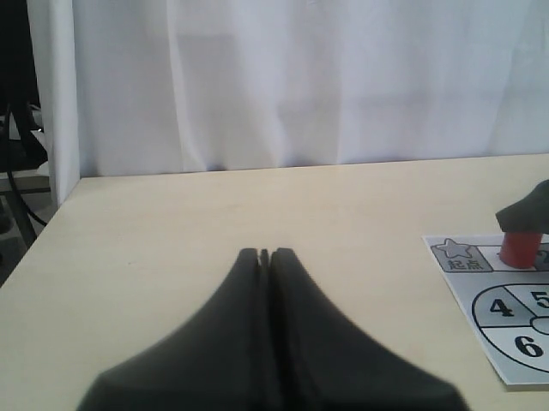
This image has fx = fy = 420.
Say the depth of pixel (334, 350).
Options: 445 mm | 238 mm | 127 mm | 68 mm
68 mm

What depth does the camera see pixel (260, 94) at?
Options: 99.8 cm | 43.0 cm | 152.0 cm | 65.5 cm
65.5 cm

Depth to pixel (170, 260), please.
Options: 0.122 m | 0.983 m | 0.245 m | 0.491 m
0.491 m

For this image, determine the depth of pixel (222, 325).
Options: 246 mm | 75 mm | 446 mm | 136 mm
75 mm

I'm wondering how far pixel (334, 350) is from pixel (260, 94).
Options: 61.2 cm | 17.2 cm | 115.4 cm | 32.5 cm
61.2 cm

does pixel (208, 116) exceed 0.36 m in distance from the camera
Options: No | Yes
Yes

